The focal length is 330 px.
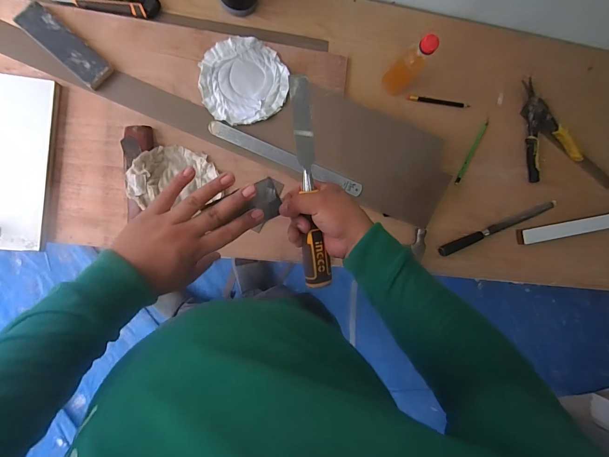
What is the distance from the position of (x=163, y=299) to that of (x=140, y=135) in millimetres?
651

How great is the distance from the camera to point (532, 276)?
81.1 cm

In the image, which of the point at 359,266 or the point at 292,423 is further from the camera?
the point at 359,266

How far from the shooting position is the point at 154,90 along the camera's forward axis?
2.184ft

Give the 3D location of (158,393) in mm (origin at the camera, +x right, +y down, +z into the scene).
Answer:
(-113, 127, 258)

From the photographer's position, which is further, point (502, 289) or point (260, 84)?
point (502, 289)

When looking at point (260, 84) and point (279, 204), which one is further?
point (260, 84)

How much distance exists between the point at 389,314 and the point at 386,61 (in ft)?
1.941

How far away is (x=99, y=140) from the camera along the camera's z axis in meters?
0.652

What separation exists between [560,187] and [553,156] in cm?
7.7

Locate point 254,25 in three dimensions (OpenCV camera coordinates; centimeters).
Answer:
(-10.8, -43.5, 71.7)

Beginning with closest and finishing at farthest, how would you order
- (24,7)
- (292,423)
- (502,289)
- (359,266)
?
(292,423) < (359,266) < (24,7) < (502,289)

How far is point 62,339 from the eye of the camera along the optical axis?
0.981 ft

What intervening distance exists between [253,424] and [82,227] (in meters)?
0.606

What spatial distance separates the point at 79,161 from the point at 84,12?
28.8 cm

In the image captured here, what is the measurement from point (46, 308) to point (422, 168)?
652 mm

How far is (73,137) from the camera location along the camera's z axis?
2.108 feet

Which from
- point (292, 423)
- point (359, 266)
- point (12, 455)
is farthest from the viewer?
point (359, 266)

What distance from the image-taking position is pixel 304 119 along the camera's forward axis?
41.4 cm

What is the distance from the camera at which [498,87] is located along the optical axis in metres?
0.803

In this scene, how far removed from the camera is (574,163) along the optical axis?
818 millimetres

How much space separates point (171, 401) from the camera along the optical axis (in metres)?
0.248

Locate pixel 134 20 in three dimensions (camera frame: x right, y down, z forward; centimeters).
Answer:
(-33.5, -41.1, 66.1)
